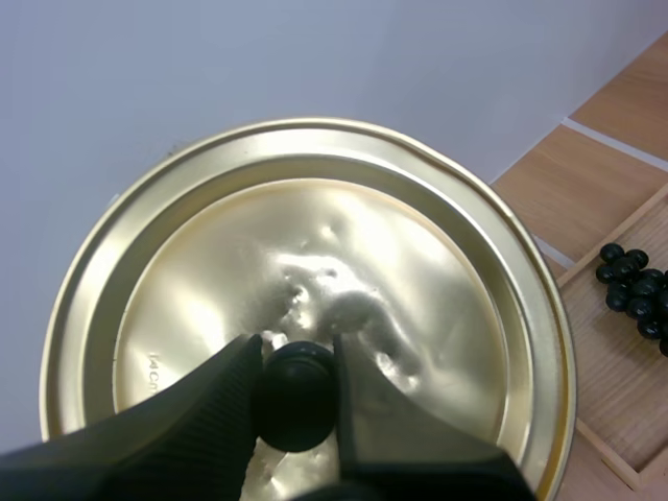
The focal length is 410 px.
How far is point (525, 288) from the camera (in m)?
0.133
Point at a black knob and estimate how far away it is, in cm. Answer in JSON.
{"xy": [293, 402], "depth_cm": 11.2}
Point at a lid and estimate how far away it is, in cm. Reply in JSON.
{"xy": [305, 229], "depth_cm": 14.6}
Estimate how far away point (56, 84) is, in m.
0.203
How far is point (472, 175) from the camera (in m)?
0.135
